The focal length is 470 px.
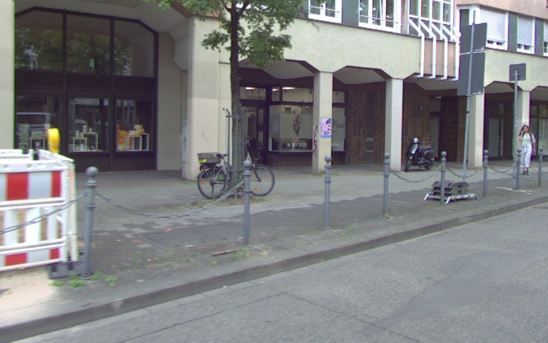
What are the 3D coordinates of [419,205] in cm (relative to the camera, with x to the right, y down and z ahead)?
(275, 60, 933)

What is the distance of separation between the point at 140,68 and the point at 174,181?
618cm

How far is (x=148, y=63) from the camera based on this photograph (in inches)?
615

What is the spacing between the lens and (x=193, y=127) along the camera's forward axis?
12113 millimetres

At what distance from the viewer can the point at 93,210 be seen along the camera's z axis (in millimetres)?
7645

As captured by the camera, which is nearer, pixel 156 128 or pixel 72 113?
pixel 72 113

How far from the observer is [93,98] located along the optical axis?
541 inches

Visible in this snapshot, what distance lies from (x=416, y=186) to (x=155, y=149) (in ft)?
25.0

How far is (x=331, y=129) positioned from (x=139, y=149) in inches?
292

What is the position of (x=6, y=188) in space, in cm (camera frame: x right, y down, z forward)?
(-245, 16, 415)

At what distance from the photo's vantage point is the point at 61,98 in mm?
12685

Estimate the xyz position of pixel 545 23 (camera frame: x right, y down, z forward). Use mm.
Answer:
(11730, -6178, 20996)

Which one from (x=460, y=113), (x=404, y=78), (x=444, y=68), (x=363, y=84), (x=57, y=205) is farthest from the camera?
(x=460, y=113)

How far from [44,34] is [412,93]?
14.9 metres

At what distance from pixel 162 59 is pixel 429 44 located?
9442 millimetres

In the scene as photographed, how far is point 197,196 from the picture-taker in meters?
9.69

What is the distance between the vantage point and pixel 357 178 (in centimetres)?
1342

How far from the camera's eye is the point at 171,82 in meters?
14.4

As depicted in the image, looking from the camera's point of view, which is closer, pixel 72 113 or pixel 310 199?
pixel 310 199

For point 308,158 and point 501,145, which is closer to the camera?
point 308,158

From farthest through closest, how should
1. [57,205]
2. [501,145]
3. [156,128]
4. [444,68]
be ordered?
[501,145] > [444,68] > [156,128] > [57,205]

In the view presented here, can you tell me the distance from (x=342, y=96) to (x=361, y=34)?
3.72 m

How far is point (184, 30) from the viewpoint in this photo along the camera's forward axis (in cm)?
1342
